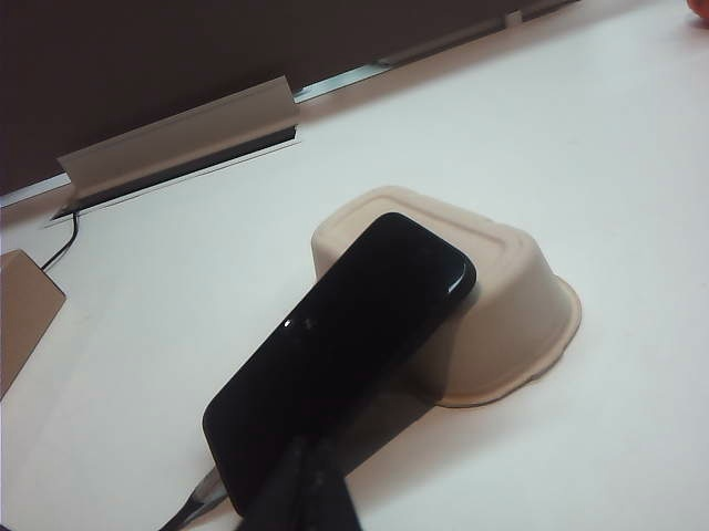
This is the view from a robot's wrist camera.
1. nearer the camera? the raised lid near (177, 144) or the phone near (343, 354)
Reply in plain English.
Between the phone near (343, 354) and the raised lid near (177, 144), the nearer to the camera turns out to be the phone.
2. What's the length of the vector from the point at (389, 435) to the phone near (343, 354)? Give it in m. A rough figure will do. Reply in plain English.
The real-world distance between the point at (389, 435) and the phone near (343, 354) is approximately 0.05 m.
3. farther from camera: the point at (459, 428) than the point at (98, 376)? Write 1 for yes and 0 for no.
0
